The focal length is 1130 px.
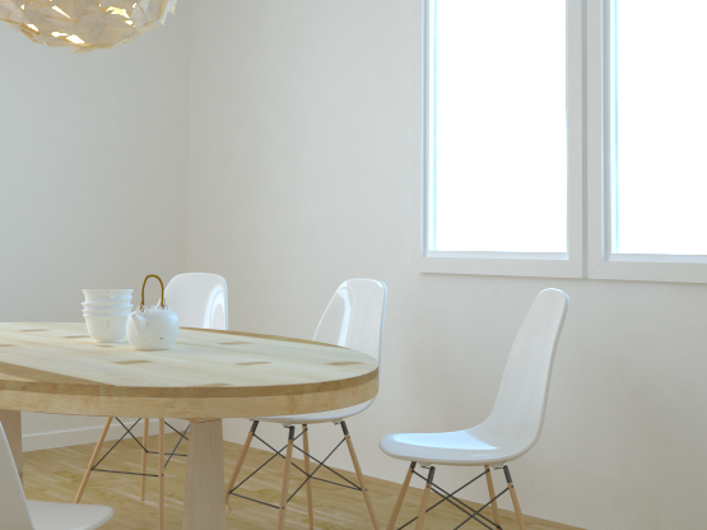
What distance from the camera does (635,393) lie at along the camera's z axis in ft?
12.8

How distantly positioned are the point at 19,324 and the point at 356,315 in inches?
48.4

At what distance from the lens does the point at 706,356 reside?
12.0 feet

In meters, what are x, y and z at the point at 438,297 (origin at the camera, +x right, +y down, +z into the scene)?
(0.35, 0.13, 4.67)

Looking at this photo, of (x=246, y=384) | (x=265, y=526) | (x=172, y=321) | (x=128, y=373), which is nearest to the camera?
(x=246, y=384)

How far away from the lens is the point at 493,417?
336cm

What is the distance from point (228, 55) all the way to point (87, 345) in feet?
9.34

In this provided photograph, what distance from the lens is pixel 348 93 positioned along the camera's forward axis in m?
5.12

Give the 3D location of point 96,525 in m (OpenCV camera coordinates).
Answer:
(-0.51, 0.51, 2.34)

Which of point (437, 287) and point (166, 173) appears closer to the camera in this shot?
point (437, 287)

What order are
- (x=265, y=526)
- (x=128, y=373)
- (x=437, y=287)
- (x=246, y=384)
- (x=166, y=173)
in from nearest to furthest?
(x=246, y=384)
(x=128, y=373)
(x=265, y=526)
(x=437, y=287)
(x=166, y=173)

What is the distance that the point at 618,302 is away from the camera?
13.0ft

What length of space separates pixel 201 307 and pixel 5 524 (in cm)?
244

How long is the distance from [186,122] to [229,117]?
1.33 ft

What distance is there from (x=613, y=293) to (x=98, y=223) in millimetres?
2966

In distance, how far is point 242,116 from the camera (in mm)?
5802

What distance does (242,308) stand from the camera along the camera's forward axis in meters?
5.81

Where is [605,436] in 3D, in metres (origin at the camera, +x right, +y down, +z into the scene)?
(0.90, 0.61, 4.00)

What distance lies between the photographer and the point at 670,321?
12.4 feet

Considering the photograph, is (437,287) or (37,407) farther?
(437,287)

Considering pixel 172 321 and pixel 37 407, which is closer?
pixel 37 407

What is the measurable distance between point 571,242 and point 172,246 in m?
2.76

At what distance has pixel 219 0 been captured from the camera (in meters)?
5.97
